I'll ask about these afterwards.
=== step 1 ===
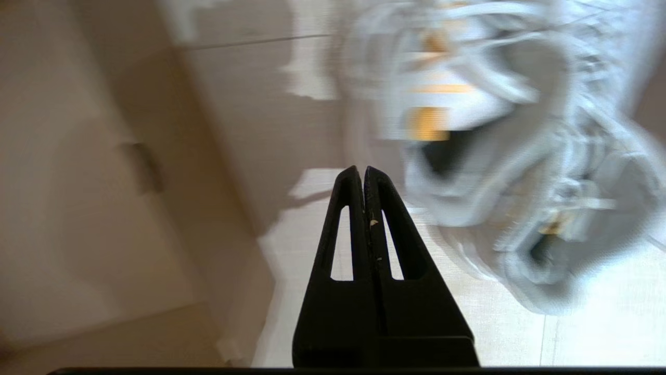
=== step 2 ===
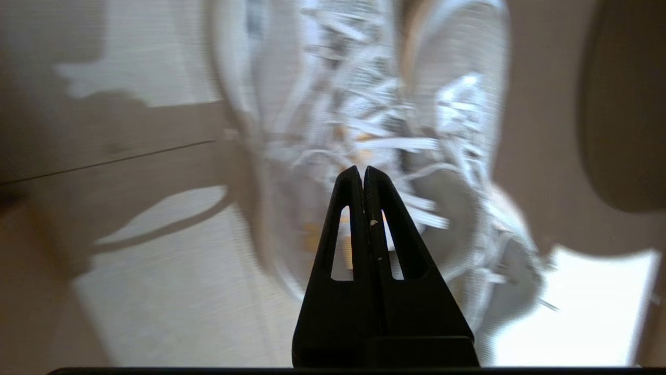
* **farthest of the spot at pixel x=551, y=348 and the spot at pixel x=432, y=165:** the spot at pixel x=551, y=348
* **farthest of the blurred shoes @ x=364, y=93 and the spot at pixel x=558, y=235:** the spot at pixel x=558, y=235
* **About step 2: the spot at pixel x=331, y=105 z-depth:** 0.233m
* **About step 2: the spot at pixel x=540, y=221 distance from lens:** 0.343m
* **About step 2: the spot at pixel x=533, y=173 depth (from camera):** 0.322m
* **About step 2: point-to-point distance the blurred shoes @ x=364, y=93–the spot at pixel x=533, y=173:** 0.199m
